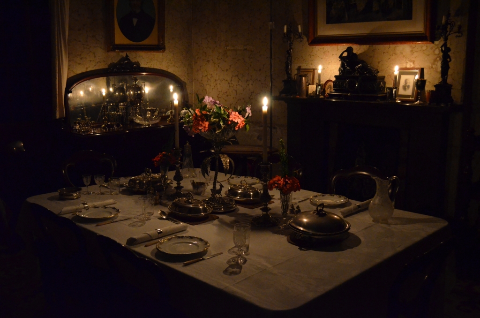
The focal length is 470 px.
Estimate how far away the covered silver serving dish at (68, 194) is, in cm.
251.6
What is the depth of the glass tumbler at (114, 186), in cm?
260.9
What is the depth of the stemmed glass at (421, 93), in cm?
352.5
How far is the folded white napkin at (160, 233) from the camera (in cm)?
192.3
